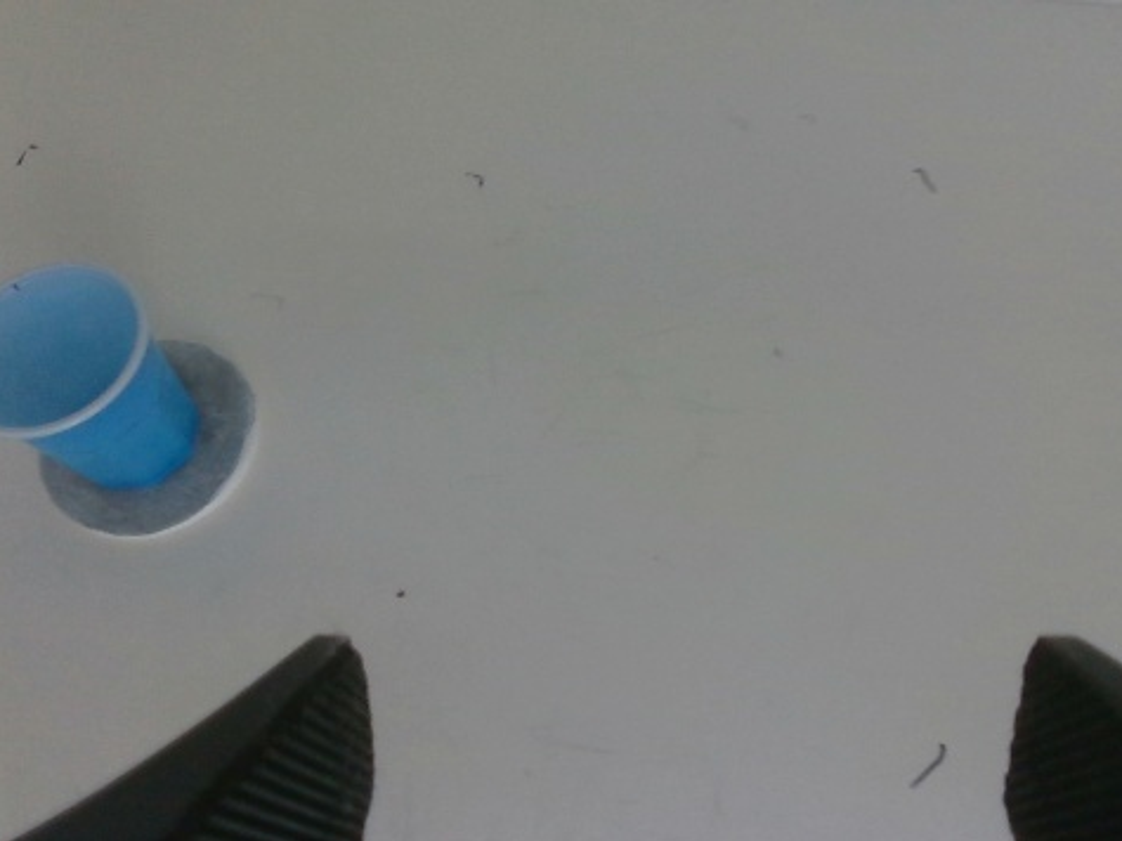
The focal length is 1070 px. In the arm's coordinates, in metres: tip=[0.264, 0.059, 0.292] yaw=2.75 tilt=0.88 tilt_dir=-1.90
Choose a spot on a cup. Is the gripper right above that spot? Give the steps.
Cup: at (62, 379)
Spot straight below the gripper: below the picture
Gap right in the picture ≈ -0.238 m
Gap up in the picture ≈ 0.181 m
Picture right, in the arm's axes = (cos(yaw), sin(yaw)) = (cos(2.75), sin(2.75)) = (-0.924, 0.382)
Picture up, in the arm's axes = (-sin(yaw), cos(yaw)) = (-0.382, -0.924)
Move = gap right · picture right + gap up · picture up = -0.238 · (-0.924, 0.382) + 0.181 · (-0.382, -0.924) = (0.151, -0.258) m
New position = tip + move = (0.264, 0.059) + (0.151, -0.258) = (0.415, -0.199) m
Distance to move = √(0.151² + (-0.258)²) = 0.299 m
Lined up (within 0.02 m)? 0.299 ≥ 0.02, so no
